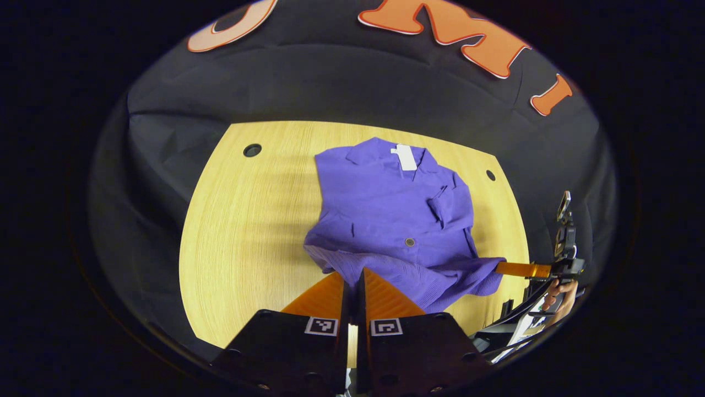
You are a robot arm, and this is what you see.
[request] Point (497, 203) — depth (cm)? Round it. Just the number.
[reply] 52
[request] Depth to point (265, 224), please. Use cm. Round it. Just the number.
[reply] 37
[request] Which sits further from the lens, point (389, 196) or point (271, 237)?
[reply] point (389, 196)
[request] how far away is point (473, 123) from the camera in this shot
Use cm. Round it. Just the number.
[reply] 49
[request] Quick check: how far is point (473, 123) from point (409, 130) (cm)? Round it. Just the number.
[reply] 27
